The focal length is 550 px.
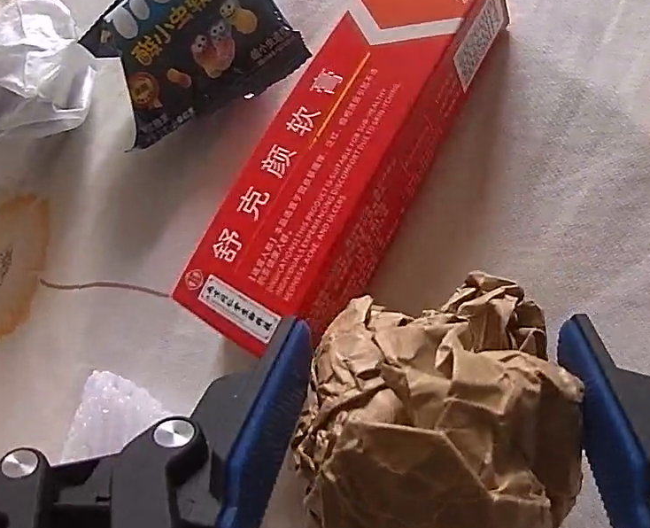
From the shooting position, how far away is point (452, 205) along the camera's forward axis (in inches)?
6.47

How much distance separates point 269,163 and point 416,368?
82 millimetres

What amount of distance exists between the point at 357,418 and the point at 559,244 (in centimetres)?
9.1

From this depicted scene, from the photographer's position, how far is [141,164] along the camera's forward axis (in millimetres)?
217

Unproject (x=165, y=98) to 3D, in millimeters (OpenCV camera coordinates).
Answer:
(-64, -62, 199)

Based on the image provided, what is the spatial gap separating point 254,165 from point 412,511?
0.347ft

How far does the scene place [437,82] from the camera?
149 mm

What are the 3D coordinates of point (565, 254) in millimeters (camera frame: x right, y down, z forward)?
(69, -2, 148)

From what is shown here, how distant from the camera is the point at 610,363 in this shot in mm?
92

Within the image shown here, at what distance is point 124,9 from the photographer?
0.627 ft

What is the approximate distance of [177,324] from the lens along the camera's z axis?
0.188 meters

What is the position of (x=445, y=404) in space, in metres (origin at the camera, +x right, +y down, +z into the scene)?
(0.020, 0.025, 0.090)

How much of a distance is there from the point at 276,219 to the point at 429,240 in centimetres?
4.7

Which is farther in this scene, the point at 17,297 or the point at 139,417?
the point at 17,297

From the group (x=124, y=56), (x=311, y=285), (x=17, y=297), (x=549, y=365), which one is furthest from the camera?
(x=17, y=297)

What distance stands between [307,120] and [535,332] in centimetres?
8.9

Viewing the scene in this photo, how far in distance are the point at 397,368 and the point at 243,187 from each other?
80 millimetres

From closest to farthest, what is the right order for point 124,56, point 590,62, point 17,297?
point 590,62 → point 124,56 → point 17,297

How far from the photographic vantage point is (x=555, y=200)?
0.153 meters

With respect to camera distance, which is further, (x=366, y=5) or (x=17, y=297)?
(x=17, y=297)

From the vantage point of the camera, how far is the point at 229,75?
194 mm

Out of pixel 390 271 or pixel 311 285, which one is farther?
pixel 390 271

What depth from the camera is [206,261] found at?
155 millimetres
